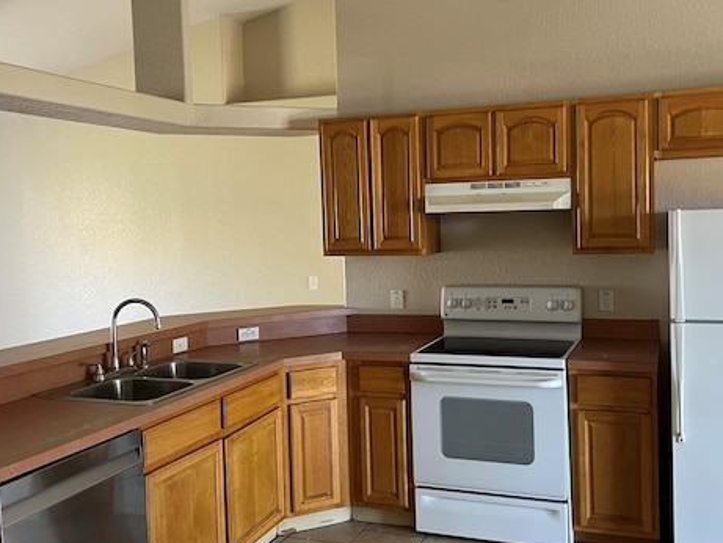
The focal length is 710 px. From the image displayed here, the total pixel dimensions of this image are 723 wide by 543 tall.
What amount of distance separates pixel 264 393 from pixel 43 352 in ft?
3.06

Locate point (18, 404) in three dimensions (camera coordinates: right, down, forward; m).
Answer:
(-1.27, 0.49, 2.74)

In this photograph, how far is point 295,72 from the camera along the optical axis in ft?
20.2

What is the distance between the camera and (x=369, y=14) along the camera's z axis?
13.3 feet

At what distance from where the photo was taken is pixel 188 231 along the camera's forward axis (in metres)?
6.49

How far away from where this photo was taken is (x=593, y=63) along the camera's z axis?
358 centimetres

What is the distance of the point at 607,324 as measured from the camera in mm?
3598

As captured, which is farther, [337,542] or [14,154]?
[14,154]

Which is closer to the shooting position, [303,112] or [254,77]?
[303,112]

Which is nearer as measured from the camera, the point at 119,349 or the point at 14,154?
the point at 119,349

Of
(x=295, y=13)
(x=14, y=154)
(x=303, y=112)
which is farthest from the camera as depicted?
(x=14, y=154)

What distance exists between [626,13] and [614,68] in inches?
10.8

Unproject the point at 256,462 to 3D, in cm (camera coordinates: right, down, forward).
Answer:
(-47, 85, 324)

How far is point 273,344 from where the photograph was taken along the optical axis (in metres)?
3.88

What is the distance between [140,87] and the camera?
152 inches

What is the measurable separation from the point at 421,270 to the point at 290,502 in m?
1.42

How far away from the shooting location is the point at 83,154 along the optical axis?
22.6ft

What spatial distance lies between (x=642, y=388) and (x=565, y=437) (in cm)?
40

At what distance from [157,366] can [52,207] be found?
4.42 meters

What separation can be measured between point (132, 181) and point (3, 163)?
166cm

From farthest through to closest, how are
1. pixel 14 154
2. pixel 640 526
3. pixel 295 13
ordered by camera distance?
pixel 14 154 > pixel 295 13 > pixel 640 526

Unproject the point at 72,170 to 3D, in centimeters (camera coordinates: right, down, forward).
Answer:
(-273, -96, 696)

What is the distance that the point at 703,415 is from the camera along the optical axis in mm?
2810
